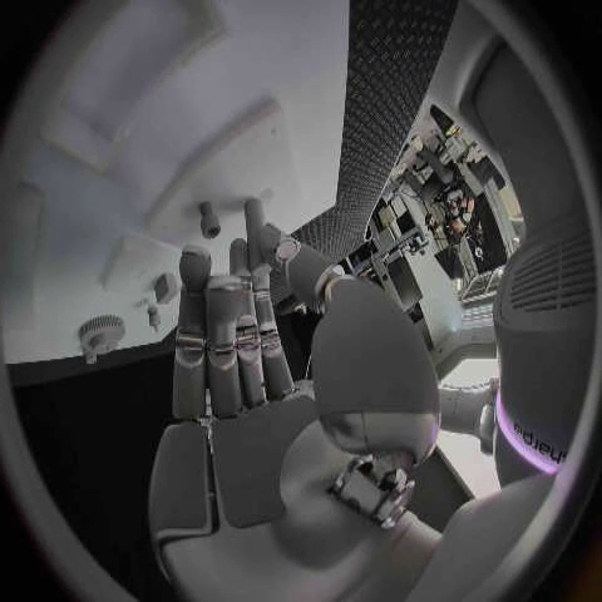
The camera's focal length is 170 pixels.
Question: Looking at this photo, what's the depth of the surface at (x=153, y=304)? [millimeters]
Answer: 167 millimeters

Question: What is the distance between the camera and the surface at (x=423, y=162)? [millimeters]
Answer: 1827 millimeters

Question: depth from camera for the surface at (x=315, y=131)
[millimeters]
Answer: 106 millimeters

Question: How much greater is the camera distance to the surface at (x=351, y=198) than to the surface at (x=280, y=212)? [millimeters]
Answer: 71 millimeters

Question: is the camera less than 400 millimeters away from the surface at (x=348, y=212)
Answer yes or no.
Answer: yes

